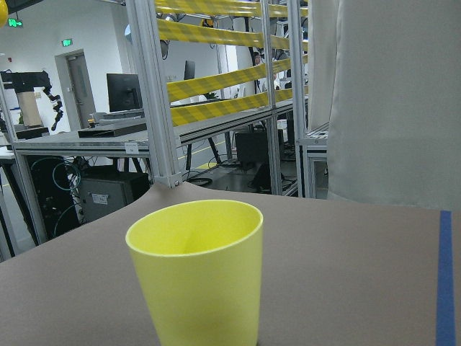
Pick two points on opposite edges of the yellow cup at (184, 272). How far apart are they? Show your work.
Real span ≈ 7.1 cm
Endpoints: (136, 272), (261, 272)
Span in pixels = 261 − 136 = 125 px
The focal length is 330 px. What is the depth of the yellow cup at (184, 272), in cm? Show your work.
Distance from the camera = focal length × real span ÷ span in pixels = 330 × 7.1 ÷ 125 = 18.7 cm
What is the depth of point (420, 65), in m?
0.84
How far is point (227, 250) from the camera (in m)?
0.17
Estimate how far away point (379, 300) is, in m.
0.25
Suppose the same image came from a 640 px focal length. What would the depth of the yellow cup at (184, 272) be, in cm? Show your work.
Distance from the camera = focal length × real span ÷ span in pixels = 640 × 7.1 ÷ 125 = 36.4 cm
